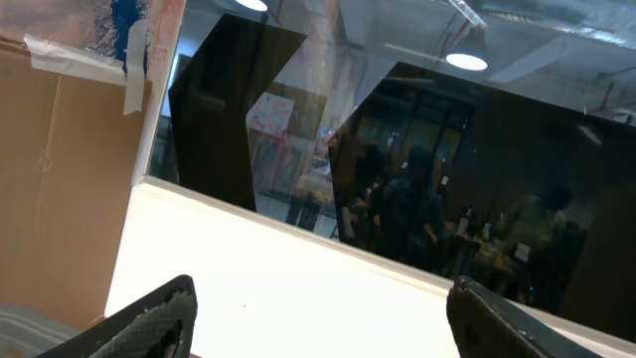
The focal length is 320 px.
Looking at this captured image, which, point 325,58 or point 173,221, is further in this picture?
point 173,221

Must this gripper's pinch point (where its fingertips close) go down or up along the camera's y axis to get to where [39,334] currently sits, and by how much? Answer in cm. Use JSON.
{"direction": "down", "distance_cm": 15.8}

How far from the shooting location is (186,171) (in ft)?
2.607

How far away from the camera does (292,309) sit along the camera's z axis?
75.0cm

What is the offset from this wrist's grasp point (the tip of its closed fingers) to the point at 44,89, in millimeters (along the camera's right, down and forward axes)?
(-435, -175, 409)

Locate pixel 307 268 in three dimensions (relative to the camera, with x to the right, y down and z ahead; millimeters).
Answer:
(-29, 204, 737)

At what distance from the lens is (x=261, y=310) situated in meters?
0.761

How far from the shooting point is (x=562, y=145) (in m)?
0.665

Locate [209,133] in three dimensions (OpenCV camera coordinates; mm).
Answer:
(-267, -110, 774)

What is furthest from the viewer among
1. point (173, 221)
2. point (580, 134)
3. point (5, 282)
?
point (173, 221)

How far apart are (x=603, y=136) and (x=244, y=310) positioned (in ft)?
2.840

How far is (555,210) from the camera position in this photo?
26.69 inches

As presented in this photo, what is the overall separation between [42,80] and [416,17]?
2.257ft

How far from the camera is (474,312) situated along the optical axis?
0.080m

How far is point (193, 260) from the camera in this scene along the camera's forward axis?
77.7 cm

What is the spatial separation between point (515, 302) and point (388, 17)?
26.87 inches

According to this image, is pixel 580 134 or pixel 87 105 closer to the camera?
pixel 87 105

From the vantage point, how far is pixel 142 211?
2.579ft

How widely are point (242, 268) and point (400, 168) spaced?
0.432m

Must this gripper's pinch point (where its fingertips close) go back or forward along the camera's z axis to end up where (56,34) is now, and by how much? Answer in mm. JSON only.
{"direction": "forward", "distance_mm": 403}

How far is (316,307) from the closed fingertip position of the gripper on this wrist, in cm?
69.6

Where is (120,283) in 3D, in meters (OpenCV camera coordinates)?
(-0.507, 0.265, 0.812)

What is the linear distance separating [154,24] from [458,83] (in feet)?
2.159

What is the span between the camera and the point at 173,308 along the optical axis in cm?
8.3

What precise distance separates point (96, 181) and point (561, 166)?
96.9 centimetres

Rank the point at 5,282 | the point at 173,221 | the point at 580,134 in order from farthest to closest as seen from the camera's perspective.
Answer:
the point at 173,221 > the point at 580,134 > the point at 5,282
